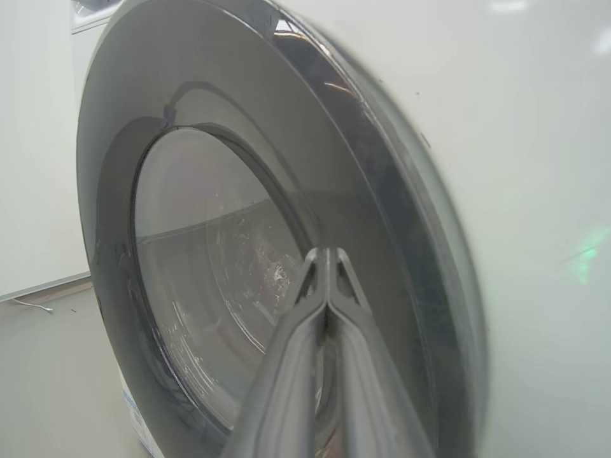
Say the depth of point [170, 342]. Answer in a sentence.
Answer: The estimated depth of point [170, 342] from the camera is 351 millimetres.
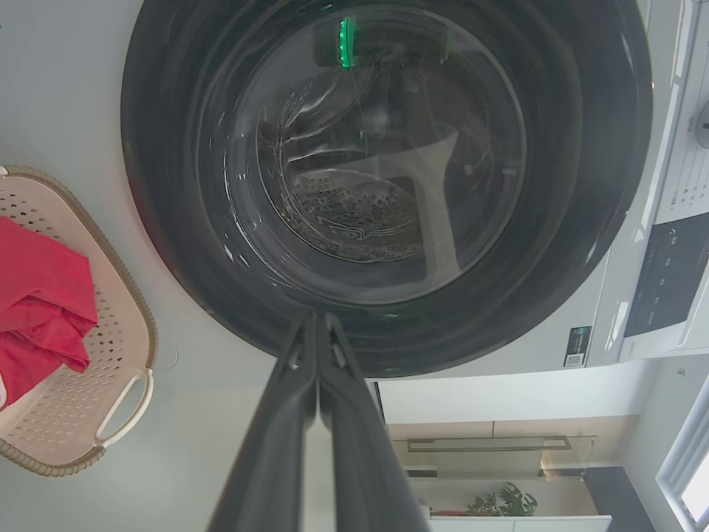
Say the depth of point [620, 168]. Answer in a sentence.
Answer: The estimated depth of point [620, 168] from the camera is 298 millimetres.
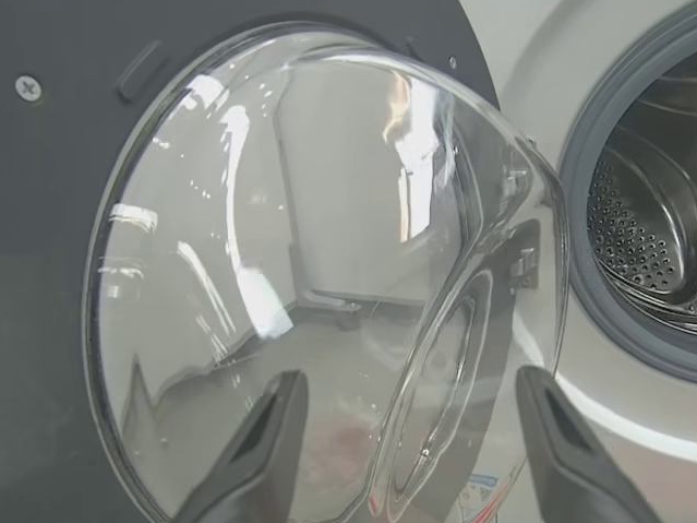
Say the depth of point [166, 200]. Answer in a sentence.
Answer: The estimated depth of point [166, 200] from the camera is 195 millimetres.
